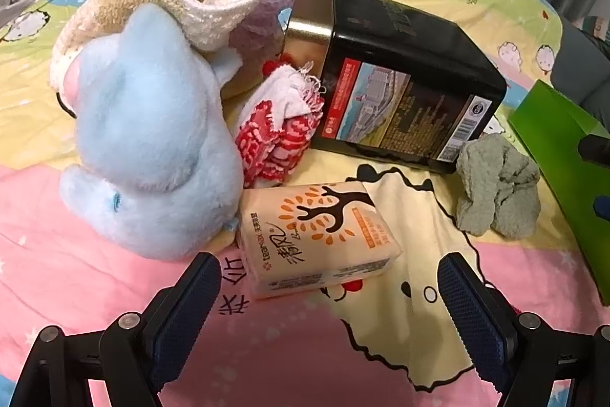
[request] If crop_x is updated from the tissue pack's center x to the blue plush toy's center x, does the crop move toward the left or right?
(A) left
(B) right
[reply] A
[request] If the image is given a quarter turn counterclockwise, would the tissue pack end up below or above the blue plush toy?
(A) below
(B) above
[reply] B
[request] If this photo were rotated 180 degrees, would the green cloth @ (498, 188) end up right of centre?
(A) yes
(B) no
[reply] B
